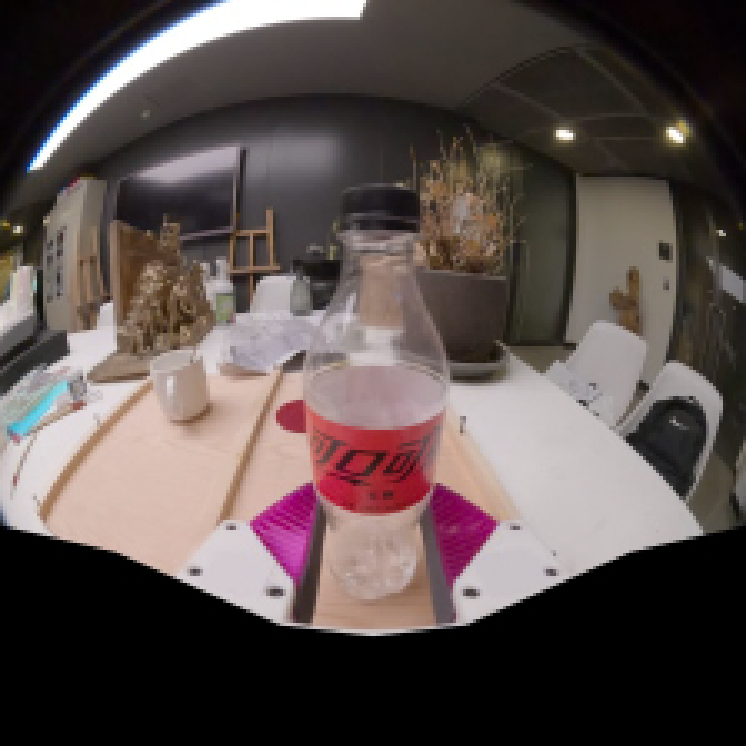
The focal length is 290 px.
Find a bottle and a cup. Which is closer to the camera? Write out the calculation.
Bottle: pixel (377, 368), depth ≈ 8.7 cm
Cup: pixel (181, 381), depth ≈ 33.0 cm
Compare the depths: 8.7 < 33.0
Closer: bottle
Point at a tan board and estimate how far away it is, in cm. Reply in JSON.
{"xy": [148, 487], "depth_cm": 22.8}
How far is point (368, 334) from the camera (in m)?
0.088
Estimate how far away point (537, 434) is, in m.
0.377
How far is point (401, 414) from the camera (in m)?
0.090
